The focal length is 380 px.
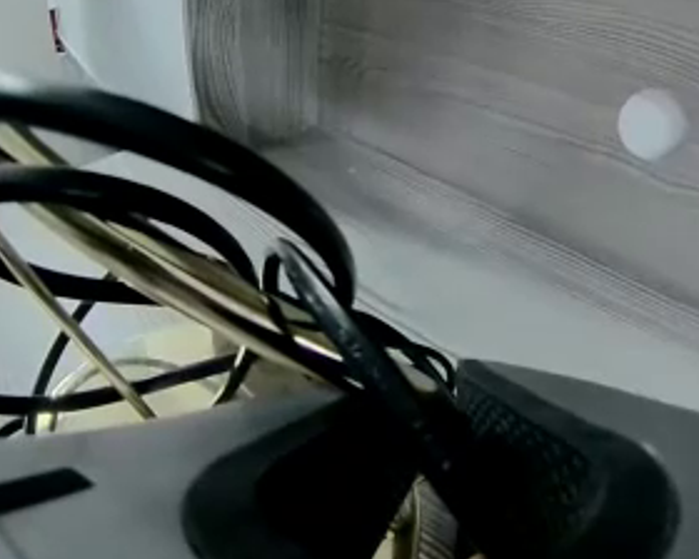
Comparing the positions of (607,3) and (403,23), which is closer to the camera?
(607,3)

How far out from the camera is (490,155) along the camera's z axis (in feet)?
0.89

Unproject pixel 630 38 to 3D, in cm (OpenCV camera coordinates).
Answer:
(16.7, -14.0, 15.6)

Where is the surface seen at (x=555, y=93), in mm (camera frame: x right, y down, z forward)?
(138, -123, 209)

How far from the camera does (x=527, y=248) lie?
0.27 meters

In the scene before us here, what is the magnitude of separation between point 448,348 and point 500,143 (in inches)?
6.35

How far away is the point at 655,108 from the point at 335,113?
293mm

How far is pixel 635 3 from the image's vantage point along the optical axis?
141 millimetres

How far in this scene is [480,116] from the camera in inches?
10.17

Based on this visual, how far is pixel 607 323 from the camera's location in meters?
0.22

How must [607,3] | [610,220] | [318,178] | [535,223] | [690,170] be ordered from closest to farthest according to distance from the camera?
1. [607,3]
2. [690,170]
3. [610,220]
4. [535,223]
5. [318,178]

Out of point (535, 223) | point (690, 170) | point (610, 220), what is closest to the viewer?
point (690, 170)

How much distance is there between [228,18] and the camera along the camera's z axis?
250 mm

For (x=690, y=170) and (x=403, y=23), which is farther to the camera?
(x=403, y=23)

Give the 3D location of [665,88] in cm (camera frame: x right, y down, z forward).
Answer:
(19.0, -10.9, 15.8)

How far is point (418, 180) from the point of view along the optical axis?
1.048 feet

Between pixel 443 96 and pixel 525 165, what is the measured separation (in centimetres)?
8.8

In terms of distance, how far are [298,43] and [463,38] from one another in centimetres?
15.9

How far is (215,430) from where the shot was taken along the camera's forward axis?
8.0 cm

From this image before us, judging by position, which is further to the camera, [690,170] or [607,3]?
[690,170]

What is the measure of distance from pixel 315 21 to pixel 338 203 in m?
0.18

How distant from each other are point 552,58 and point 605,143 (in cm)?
7.0

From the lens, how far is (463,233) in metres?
0.28
